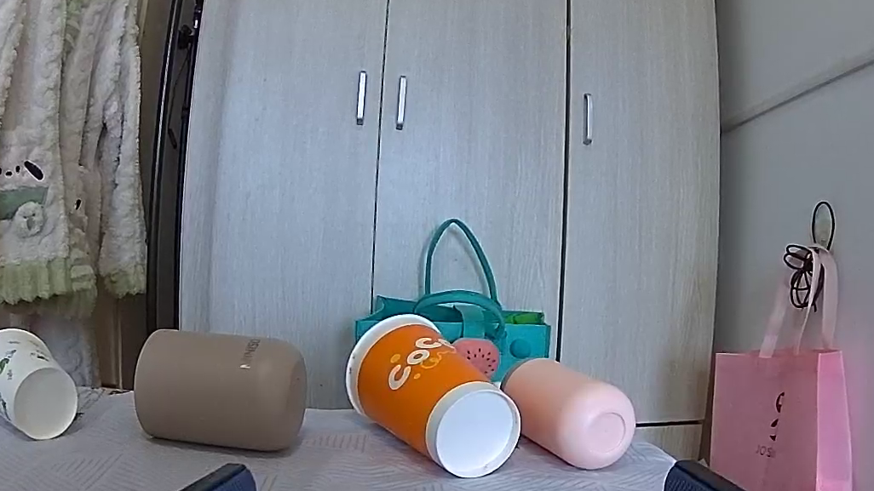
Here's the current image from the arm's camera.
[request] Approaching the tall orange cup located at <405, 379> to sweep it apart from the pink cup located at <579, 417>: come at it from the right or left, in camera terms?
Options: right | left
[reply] right
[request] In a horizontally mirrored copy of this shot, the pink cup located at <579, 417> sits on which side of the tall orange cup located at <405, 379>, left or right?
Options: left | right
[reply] left
